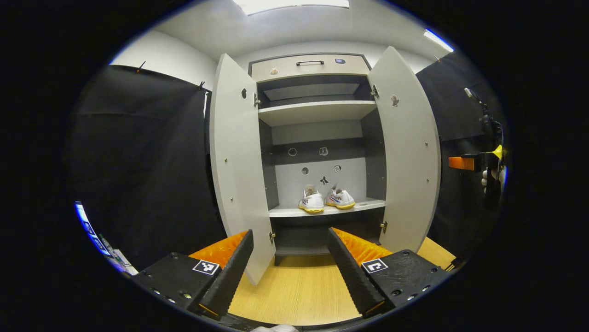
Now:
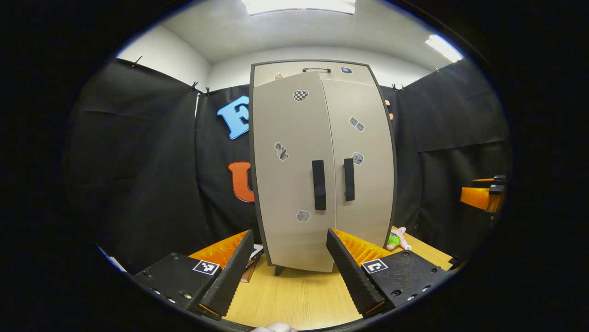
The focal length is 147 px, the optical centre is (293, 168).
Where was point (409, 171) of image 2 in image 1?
hidden
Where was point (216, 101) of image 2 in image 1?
hidden
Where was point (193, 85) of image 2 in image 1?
[200, 85]
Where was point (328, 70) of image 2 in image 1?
[321, 62]
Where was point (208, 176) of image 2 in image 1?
hidden
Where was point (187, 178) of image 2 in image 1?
[197, 172]
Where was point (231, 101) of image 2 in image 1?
hidden
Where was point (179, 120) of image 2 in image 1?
[188, 119]
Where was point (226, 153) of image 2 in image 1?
hidden
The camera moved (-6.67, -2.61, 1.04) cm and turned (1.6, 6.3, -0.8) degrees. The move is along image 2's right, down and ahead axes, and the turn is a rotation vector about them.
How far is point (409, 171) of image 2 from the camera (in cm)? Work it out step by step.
In image 1: hidden, so can't triangulate
Depth by eye: about 87.5 cm
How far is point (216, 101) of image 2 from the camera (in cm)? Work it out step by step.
In image 1: hidden, so can't triangulate
Depth by eye: about 93.3 cm
